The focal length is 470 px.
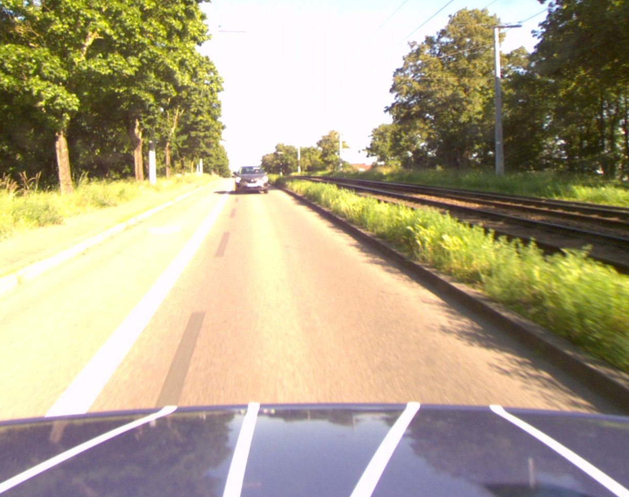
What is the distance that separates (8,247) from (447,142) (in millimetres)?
38257

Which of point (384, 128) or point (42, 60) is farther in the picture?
point (384, 128)

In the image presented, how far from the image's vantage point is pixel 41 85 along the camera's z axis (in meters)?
12.5

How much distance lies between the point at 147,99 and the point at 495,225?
18.3m

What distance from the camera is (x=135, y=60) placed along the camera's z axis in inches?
562

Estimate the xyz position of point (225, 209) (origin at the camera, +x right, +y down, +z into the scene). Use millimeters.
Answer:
(-3413, -1455, 17286)

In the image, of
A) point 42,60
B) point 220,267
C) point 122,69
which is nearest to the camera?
point 220,267

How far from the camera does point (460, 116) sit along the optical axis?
38.3 metres

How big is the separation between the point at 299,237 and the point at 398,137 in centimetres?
6280

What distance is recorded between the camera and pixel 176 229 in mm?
12196

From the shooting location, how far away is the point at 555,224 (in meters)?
11.3

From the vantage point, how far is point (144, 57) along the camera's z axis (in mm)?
14026

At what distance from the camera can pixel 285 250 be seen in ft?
29.8

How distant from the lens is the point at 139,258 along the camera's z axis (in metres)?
8.60

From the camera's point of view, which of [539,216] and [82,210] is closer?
[539,216]

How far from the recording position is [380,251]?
8.36m

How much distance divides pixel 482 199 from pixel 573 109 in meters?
21.6

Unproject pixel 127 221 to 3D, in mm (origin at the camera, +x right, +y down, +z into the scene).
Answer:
(-5328, -746, 12809)

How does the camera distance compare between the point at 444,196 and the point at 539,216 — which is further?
the point at 444,196

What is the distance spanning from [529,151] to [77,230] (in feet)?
133

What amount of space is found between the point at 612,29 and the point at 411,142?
4792 centimetres

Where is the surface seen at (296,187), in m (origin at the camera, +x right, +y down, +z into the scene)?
(-1.04, -3.14, 23.98)

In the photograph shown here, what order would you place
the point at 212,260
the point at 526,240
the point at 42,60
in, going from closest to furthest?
the point at 212,260 < the point at 526,240 < the point at 42,60
